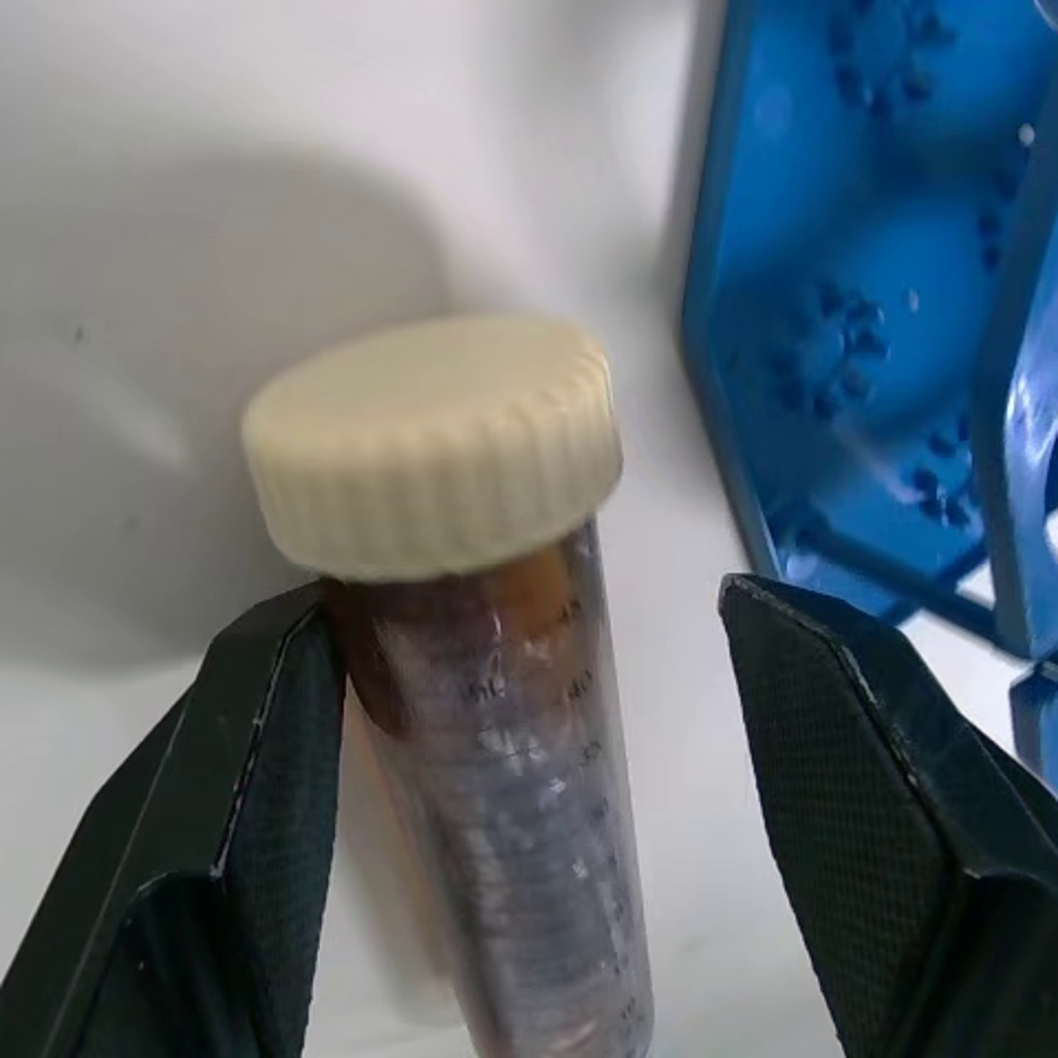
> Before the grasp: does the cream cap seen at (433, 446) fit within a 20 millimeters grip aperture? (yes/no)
No
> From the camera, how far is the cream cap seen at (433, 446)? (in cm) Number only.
7.6
